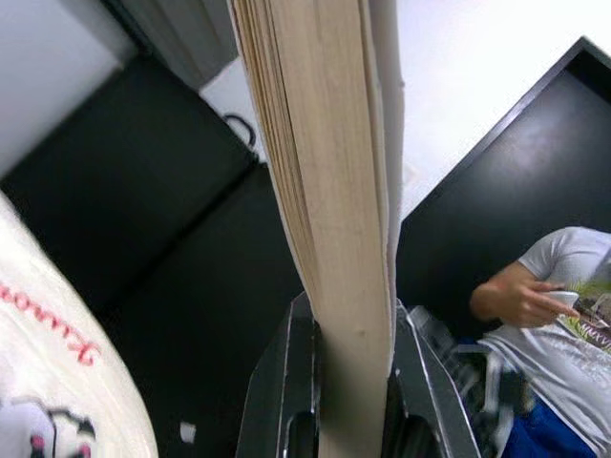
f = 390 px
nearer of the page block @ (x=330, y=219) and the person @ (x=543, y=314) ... The page block
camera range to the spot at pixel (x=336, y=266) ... 0.071 m
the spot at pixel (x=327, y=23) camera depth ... 0.060 m
